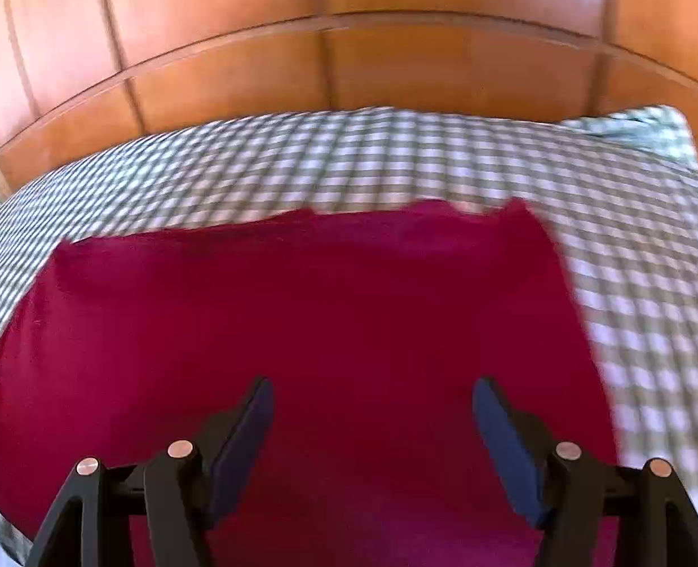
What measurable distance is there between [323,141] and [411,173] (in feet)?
0.399

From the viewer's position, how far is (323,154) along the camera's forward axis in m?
0.352

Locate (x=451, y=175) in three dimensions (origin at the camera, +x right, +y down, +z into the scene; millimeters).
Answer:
(96, -102, 304)

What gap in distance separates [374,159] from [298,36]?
0.868ft

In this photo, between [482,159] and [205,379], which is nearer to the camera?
[205,379]

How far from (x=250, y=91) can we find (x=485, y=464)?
0.572m

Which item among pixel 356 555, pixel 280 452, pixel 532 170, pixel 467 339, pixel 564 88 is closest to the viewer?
pixel 356 555

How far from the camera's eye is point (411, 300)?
201mm

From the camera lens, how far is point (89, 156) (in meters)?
0.515

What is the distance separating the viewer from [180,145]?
0.438 meters

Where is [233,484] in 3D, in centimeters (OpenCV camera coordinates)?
(-3.0, 5.1, 7.3)

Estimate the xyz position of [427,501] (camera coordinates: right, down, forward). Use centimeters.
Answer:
(3.5, 9.9, 13.2)

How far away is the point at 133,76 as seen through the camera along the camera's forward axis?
0.470m

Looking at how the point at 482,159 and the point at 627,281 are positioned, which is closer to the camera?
the point at 627,281

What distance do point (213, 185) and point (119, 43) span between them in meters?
0.443

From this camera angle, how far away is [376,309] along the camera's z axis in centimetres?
20.0

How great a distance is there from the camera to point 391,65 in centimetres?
41.6

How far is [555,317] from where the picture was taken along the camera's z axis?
18.8 cm

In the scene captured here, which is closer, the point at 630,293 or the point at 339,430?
the point at 339,430

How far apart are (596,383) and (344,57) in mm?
489

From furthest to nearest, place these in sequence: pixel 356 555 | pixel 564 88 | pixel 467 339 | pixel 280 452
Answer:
pixel 564 88
pixel 467 339
pixel 280 452
pixel 356 555

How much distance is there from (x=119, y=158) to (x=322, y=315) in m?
0.514

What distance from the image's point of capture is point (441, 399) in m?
0.162
